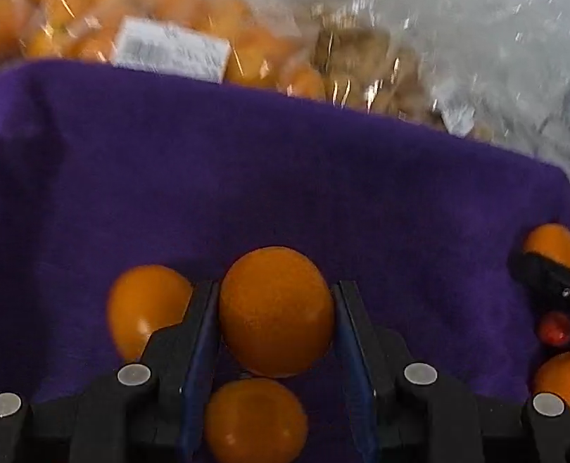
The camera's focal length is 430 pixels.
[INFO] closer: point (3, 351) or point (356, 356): point (356, 356)
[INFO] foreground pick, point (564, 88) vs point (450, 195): point (450, 195)
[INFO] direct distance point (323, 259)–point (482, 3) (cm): 21.2
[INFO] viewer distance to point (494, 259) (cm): 23.2
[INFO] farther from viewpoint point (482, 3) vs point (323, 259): point (482, 3)
